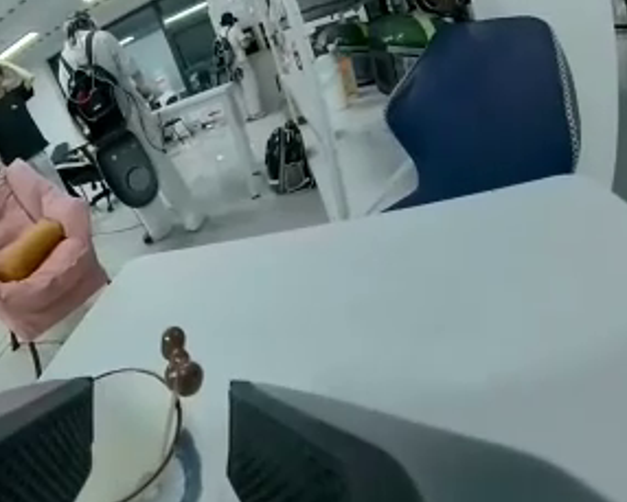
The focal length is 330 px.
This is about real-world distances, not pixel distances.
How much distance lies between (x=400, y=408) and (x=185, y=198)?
2009 mm

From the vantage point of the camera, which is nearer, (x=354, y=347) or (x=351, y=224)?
(x=354, y=347)

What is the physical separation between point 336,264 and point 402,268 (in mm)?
65

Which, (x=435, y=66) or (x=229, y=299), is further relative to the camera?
(x=435, y=66)

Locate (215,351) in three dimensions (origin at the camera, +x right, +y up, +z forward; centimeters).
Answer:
(-8.2, -9.2, 28.6)

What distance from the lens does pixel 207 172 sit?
312.4cm

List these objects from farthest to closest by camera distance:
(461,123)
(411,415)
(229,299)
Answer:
(461,123)
(229,299)
(411,415)

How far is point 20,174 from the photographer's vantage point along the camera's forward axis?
1207 millimetres

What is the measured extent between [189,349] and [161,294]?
0.361 feet

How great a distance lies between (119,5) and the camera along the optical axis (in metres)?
3.954

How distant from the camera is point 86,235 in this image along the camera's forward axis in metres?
1.124

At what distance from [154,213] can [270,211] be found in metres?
0.758

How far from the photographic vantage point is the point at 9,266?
97.0cm

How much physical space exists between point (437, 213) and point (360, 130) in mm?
624

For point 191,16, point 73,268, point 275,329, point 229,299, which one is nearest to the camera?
point 275,329

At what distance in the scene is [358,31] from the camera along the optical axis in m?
1.288

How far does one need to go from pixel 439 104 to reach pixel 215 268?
2.049 ft

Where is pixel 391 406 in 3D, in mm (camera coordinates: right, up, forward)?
(56, -102, 228)

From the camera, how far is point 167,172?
1866mm

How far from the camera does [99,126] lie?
1.459m

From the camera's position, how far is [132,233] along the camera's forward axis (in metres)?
2.264

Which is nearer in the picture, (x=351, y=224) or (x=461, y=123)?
(x=351, y=224)

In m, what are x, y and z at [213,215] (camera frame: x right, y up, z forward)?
(-0.670, 0.242, 2.224)
